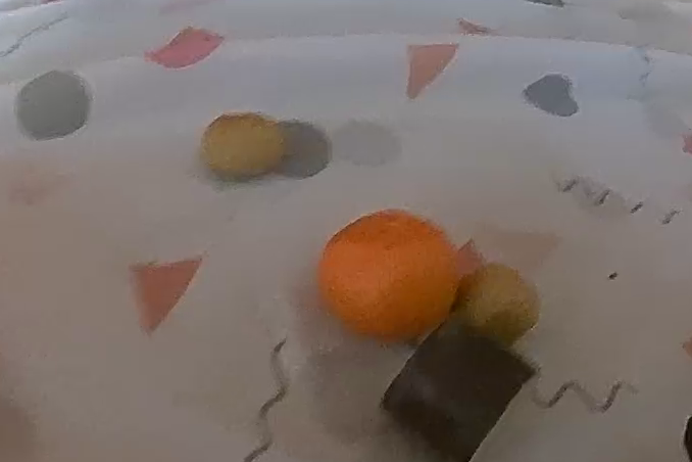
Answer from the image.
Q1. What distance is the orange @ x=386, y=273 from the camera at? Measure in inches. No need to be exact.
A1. 7 inches

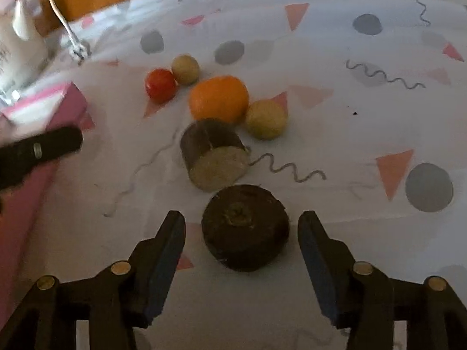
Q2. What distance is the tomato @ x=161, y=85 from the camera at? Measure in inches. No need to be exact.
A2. 8 inches

